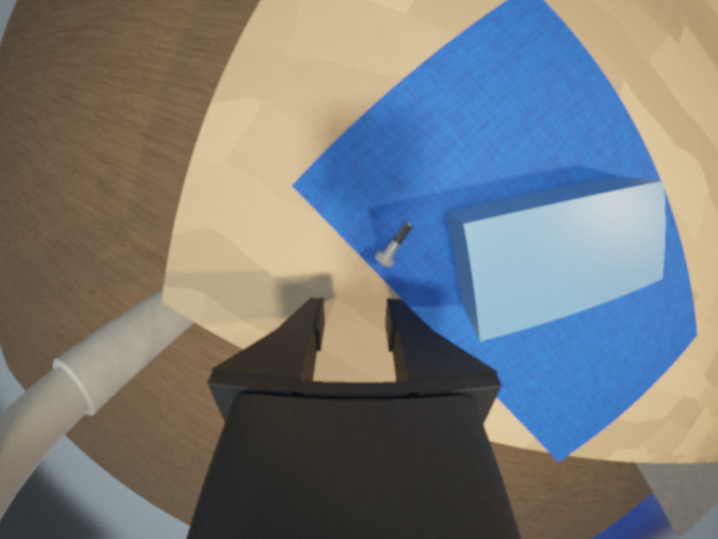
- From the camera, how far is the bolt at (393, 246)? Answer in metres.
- 0.161 metres.
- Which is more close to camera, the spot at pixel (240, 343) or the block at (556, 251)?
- The block at (556, 251).
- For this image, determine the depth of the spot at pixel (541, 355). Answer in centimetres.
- 18.4 centimetres.
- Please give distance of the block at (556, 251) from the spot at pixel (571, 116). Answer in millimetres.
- 92 millimetres.
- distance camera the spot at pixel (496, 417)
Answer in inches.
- 8.1 inches.
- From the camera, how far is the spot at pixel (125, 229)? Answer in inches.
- 46.4 inches.
